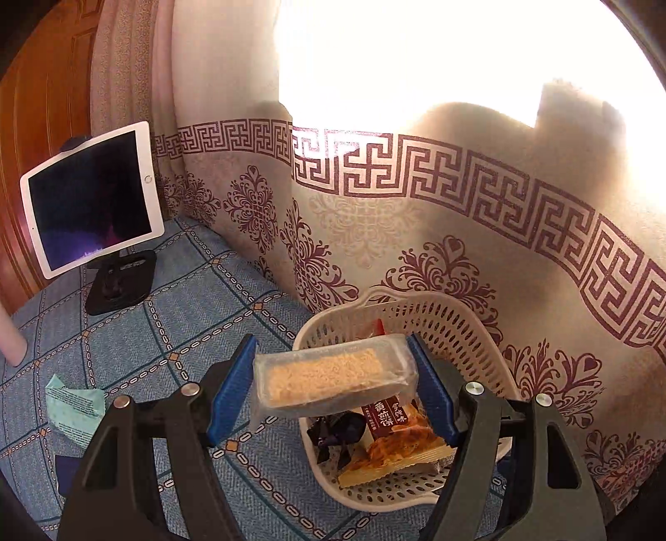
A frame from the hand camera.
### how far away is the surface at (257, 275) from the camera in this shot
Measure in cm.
About 36.6cm from the camera.

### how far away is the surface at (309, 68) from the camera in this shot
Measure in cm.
About 13.9cm from the camera.

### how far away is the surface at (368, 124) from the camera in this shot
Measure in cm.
About 15.1cm from the camera.

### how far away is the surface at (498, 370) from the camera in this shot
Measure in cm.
About 17.0cm from the camera.

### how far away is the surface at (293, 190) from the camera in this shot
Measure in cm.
About 22.1cm from the camera.

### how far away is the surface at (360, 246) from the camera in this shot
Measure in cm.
About 21.0cm from the camera.

